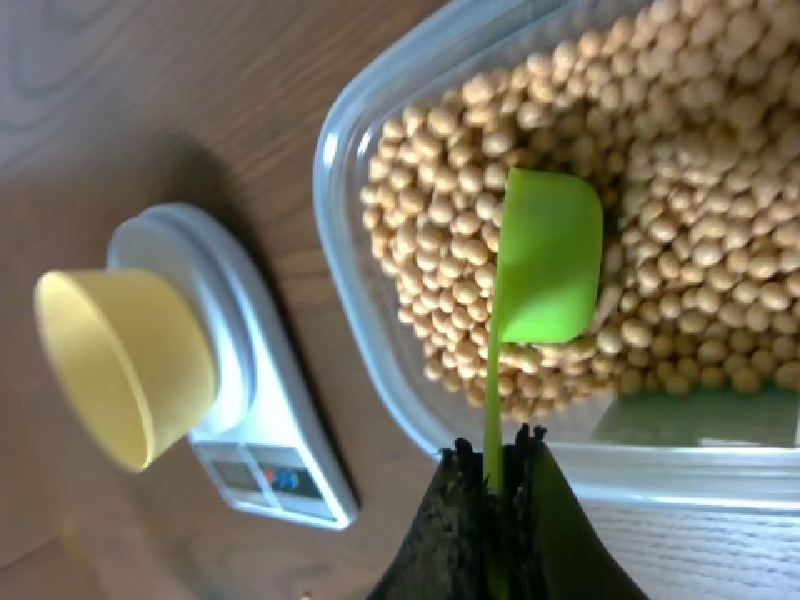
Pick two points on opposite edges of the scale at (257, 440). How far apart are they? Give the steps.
Actual size ≈ 22.0 cm
Opposite edges: (155, 207), (300, 522)
Apparent size = √((300 − 155)² + (522 − 207)²) = 347 px
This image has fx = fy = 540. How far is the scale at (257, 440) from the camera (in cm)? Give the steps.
Distance from the camera = focal length × actual size / apparent size = 540 × 22.0 / 347 = 34.2 cm
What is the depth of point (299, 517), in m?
0.36
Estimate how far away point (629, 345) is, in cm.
14.6
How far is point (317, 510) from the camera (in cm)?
34.0
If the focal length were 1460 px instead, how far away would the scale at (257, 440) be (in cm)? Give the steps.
Distance from the camera = focal length × actual size / apparent size = 1460 × 22.0 / 347 = 92.6 cm
